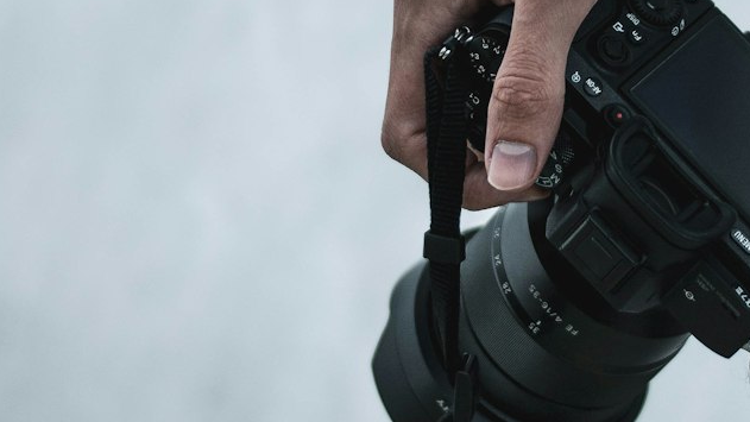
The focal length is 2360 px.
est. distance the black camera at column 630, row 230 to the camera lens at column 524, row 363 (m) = 0.105
